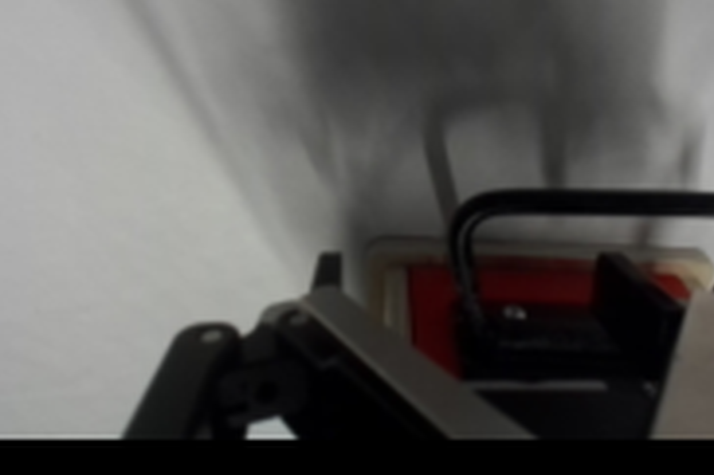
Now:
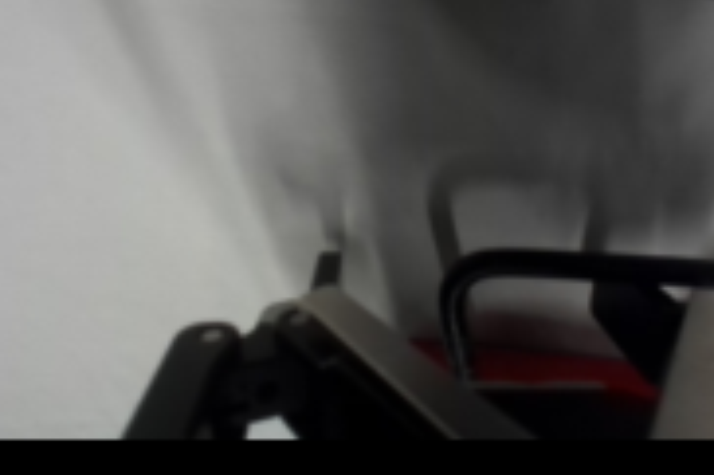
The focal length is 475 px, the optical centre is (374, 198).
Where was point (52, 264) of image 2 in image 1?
[27, 114]
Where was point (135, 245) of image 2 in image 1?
[111, 78]
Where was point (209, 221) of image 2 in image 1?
[185, 38]
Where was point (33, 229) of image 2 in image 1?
[1, 72]
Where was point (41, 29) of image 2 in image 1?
out of view
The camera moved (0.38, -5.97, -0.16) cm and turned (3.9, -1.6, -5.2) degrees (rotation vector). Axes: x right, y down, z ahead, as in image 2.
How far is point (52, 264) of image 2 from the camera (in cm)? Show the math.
Same point in image 1: (27, 114)
Lens distortion: small
With the camera's turn undone = (27, 114) rotated by (-3.9, 1.6, 5.2) degrees = (58, 119)
Disparity in y = 119 - 264 = -145 px
Pixels from centre = 119 - 198 = -79 px
Depth = (focal length * move down - pixels from centre * move ahead) / disparity = (475 * (-5.97) - (-79) * (-0.16)) / (-145) = (-2835.75 - 12.64) / (-145) = -2848.39 / (-145) = 19.6 cm
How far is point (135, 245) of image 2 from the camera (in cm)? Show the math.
Same point in image 1: (111, 78)
Lens distortion: small
With the camera's turn undone = (111, 78) rotated by (-3.9, 1.6, 5.2) degrees = (142, 91)
Disparity in y = 91 - 245 = -154 px
Pixels from centre = 91 - 198 = -107 px
Depth = (focal length * move down - pixels from centre * move ahead) / disparity = (475 * (-5.97) - (-107) * (-0.16)) / (-154) = (-2835.75 - 17.12) / (-154) = -2852.87 / (-154) = 18.5 cm
